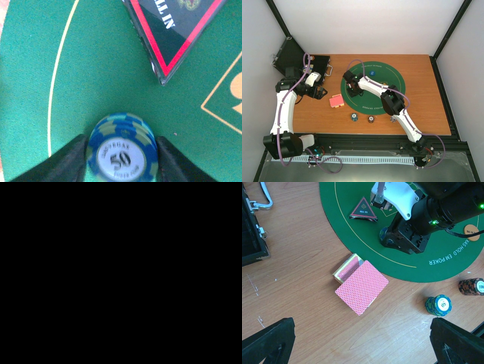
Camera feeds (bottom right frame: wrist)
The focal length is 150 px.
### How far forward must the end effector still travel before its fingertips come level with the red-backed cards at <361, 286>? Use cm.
The red-backed cards at <361, 286>: 17.3 cm.

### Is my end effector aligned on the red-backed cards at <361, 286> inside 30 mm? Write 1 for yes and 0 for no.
0

